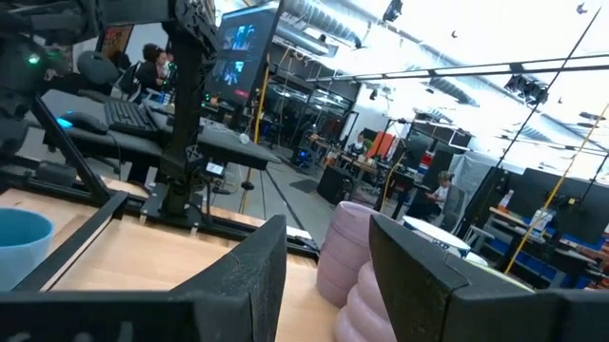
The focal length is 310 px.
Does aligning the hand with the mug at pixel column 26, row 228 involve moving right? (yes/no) no
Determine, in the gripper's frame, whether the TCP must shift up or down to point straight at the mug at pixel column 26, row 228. down
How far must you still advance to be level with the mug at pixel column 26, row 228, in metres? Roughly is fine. 0.22 metres
